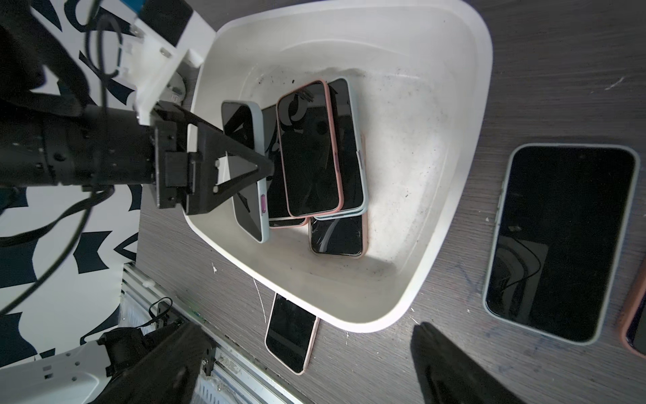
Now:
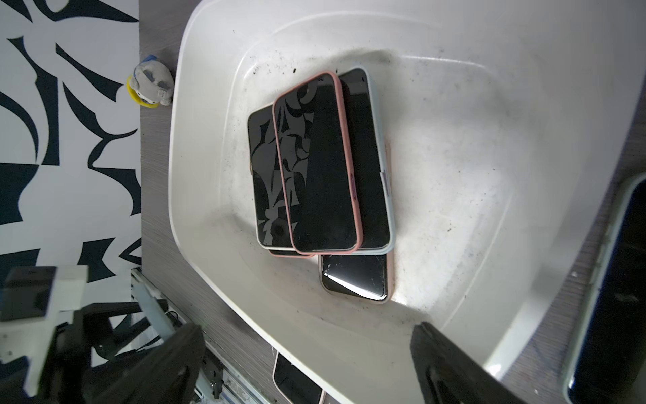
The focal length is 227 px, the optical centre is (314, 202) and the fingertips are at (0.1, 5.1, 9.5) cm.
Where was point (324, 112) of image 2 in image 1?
[315, 111]
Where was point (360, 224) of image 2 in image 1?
[342, 191]
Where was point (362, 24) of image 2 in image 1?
[345, 48]
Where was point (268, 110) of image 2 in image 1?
[272, 108]
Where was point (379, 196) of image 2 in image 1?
[355, 169]
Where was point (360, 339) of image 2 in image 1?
[342, 285]
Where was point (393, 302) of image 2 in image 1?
[367, 257]
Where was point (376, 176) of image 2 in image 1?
[353, 154]
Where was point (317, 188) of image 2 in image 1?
[309, 165]
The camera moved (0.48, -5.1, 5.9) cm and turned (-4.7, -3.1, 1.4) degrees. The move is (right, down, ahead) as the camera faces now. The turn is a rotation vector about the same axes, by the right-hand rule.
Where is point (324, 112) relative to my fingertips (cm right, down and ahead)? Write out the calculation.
Same point in image 1: (315, 111)
Lens distortion: small, but non-square pixels can throw off triangulation
Estimated depth ≈ 19.3 cm
Right of the camera ≈ 0.9 cm
Down from the camera ≈ -7.2 cm
Offset = (right, down, depth) − fingertips = (0.9, -7.2, 19.3) − (0.1, 5.1, 9.5) = (0.8, -12.3, 9.8) cm
Between the fingers? no
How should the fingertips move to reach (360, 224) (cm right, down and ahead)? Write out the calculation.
Same point in image 1: (342, 191)
Lens distortion: small
Without the rotation = (342, 191) rotated by (4.7, 3.1, -1.4) degrees = (354, 171)
Shift in y = 171 − 224 = -53 px
Pixels from centre = 171 − 202 = -31 px
Depth = (focal length × move down − pixels from centre × move ahead) ÷ shift = (227 × (-5.1) − (-31) × 5.9) ÷ (-53) = (-1157.7 − (-182.9)) ÷ (-53) = -974.8 ÷ (-53) = 18.4 cm
Right of the camera ≈ 3.7 cm
Down from the camera ≈ 1.6 cm
Offset = (right, down, depth) − fingertips = (3.7, 1.6, 18.4) − (0.1, 5.1, 9.5) = (3.6, -3.5, 8.9) cm
Between the fingers? no
